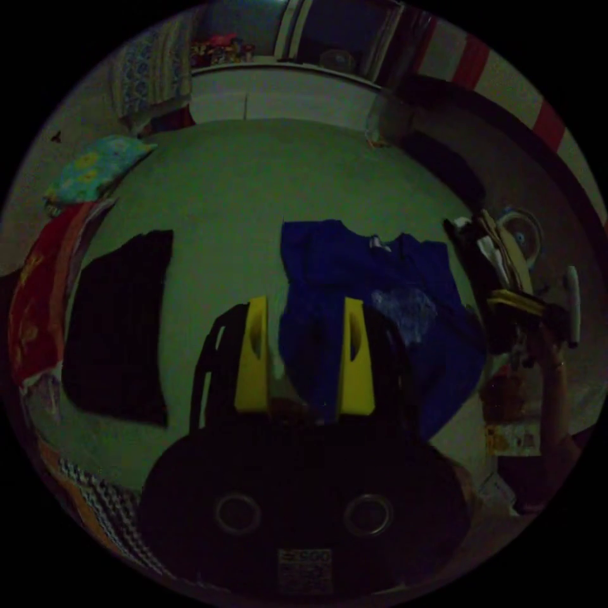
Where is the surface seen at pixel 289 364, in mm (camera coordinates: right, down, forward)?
(-22, 74, 231)

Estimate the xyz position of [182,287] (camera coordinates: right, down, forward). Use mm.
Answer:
(-191, -33, 237)

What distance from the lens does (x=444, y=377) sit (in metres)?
0.257

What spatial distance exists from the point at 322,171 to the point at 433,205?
0.435 metres

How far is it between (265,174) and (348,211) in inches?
9.36

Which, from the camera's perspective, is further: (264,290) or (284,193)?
(284,193)

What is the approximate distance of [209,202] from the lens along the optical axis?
12.22 inches

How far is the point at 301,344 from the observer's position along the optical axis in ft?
0.794

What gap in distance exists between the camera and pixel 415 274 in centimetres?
32.6

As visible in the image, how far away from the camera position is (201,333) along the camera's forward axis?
221 millimetres

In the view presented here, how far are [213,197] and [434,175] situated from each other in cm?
118.8

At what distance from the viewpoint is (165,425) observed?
170 millimetres

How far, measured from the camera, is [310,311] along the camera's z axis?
0.259 meters

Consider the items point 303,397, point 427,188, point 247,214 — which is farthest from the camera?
point 427,188

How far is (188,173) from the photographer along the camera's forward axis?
355 millimetres

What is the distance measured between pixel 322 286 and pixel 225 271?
15.5cm

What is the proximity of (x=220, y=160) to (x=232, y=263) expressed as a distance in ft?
1.421

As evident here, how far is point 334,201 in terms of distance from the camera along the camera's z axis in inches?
14.56

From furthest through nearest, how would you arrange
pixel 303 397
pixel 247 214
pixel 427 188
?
pixel 427 188, pixel 247 214, pixel 303 397

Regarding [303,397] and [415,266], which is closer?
[303,397]

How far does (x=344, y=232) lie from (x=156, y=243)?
1.137ft

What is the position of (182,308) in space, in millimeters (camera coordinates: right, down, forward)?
(-183, -1, 227)

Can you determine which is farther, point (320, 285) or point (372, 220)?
point (372, 220)
